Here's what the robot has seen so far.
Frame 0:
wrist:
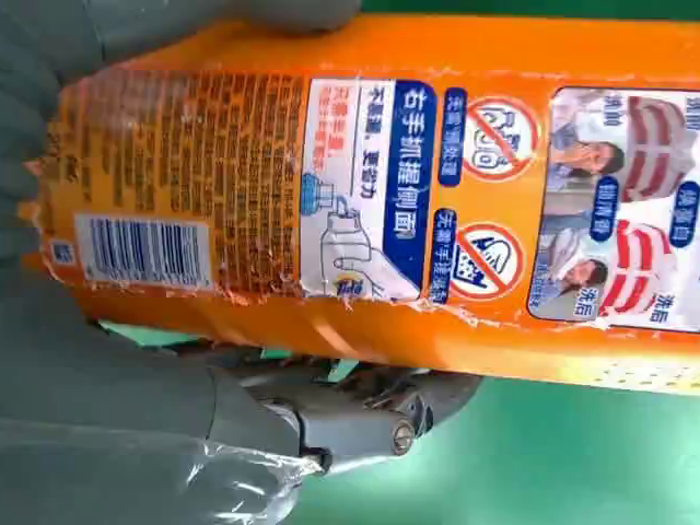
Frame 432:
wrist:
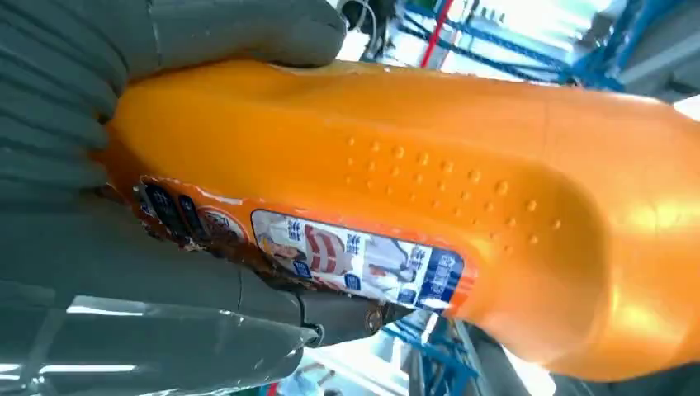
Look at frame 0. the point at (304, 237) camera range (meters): 0.102
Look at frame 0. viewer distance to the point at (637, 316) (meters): 0.093
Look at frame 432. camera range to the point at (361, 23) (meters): 0.877
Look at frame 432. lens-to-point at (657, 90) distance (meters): 3.526
